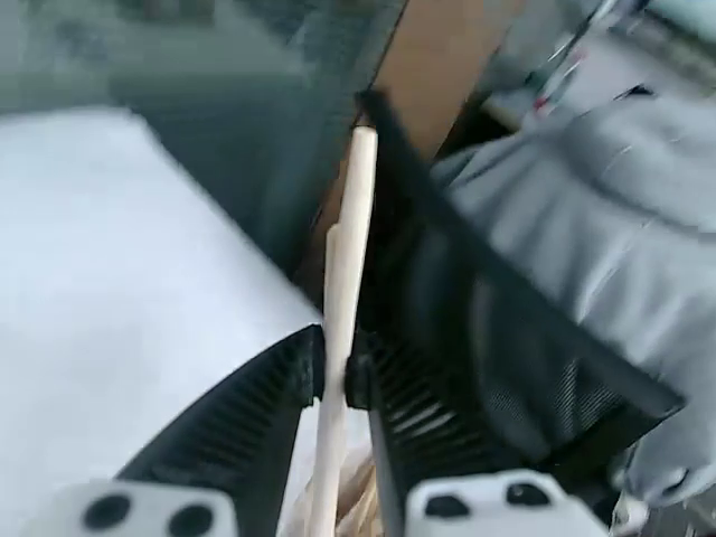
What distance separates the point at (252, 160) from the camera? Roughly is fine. 91 cm
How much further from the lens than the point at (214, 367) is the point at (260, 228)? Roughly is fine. 52 cm
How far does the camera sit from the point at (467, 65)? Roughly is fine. 112 cm
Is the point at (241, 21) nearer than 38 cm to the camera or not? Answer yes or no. no
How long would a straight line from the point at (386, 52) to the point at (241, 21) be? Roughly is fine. 31 cm
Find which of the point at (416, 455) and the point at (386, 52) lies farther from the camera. the point at (386, 52)
